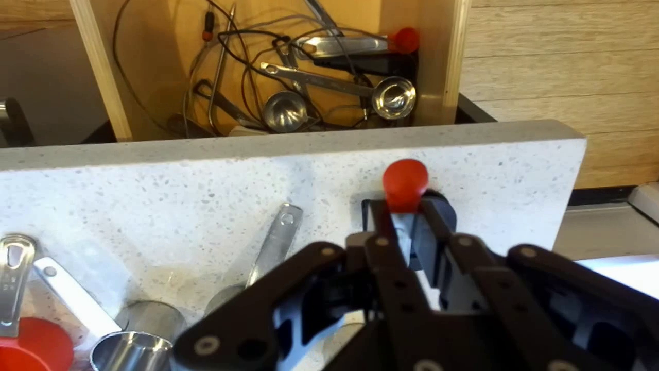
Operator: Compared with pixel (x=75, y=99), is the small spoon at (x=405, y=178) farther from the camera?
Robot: no
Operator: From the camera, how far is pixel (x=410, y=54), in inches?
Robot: 13.8 inches or so.
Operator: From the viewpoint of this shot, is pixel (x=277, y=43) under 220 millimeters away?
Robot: no
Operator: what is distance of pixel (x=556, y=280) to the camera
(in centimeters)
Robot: Estimated at 10.8 centimeters.
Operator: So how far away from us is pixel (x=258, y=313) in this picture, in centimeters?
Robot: Its depth is about 9.3 centimeters.
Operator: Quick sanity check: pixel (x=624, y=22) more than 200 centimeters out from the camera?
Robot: no
